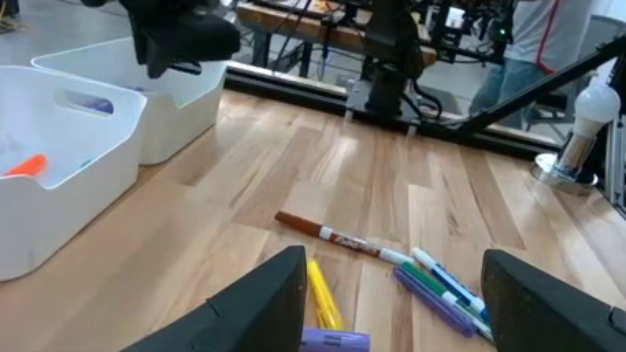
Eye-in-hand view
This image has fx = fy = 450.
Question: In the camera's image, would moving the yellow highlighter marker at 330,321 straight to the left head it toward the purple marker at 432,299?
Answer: No.

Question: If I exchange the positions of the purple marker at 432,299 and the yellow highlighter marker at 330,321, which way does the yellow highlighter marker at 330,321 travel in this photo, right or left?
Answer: Right.

